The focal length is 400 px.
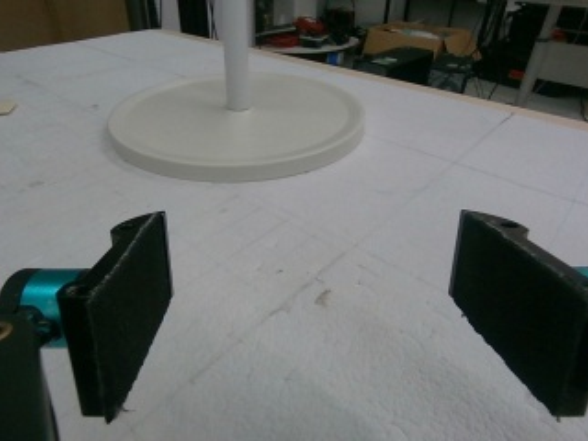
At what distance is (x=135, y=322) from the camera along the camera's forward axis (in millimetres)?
78

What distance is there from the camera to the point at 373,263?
0.642 ft

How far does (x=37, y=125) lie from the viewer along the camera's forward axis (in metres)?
0.323

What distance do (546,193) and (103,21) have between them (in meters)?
2.086

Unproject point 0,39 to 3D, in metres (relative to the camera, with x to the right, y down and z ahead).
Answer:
(-1.180, -0.730, 1.527)

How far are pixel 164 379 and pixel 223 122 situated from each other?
0.212m

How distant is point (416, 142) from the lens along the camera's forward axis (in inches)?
12.25

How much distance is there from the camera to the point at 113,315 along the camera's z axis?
69 mm

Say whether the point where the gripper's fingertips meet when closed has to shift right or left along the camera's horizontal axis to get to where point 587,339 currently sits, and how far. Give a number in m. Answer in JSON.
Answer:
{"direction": "right", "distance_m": 0.045}

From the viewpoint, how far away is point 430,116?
35.4 centimetres

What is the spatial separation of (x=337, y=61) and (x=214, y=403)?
2982 mm

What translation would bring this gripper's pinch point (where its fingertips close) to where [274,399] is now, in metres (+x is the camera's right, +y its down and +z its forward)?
(-0.009, 0.055, 0.024)

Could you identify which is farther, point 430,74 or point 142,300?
point 430,74

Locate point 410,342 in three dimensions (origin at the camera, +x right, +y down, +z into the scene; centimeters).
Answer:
(4.5, 4.8, 15.9)

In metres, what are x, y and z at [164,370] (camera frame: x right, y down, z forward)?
(-0.047, 0.055, 0.143)

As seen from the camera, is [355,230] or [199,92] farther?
[199,92]

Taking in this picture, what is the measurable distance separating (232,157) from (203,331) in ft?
0.434

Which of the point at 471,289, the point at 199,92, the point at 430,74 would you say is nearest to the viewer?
the point at 471,289

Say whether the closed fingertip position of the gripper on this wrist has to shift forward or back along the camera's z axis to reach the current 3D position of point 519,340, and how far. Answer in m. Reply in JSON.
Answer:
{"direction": "back", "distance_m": 0.031}

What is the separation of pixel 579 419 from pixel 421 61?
1823 mm

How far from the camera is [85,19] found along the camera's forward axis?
174.5 cm

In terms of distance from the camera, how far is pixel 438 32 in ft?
8.241

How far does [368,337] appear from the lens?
16.0 cm

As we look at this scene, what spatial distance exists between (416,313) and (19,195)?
23.6 centimetres

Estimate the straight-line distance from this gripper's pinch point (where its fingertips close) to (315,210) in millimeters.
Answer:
120

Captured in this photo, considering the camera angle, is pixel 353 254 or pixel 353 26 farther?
pixel 353 26

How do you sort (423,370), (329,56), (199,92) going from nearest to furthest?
(423,370) < (199,92) < (329,56)
